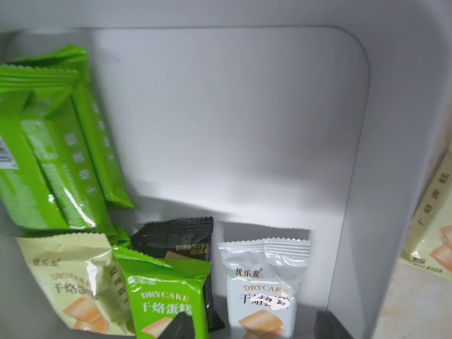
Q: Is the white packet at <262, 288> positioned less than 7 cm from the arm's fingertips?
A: Yep.
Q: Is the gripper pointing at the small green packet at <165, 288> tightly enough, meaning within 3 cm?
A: Nope.
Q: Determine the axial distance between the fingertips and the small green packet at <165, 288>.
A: 1.9 cm.
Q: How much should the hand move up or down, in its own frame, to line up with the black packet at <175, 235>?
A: Up 0.3 cm.
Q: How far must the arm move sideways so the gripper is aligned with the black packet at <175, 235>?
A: Left 4.9 cm.
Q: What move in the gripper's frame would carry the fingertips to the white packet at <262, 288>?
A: Right 0.3 cm / down 2.5 cm / forward 3.3 cm.
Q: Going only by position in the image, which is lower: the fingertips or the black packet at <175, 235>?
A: The fingertips.
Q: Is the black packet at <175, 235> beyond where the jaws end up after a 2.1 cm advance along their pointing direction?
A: Yep.
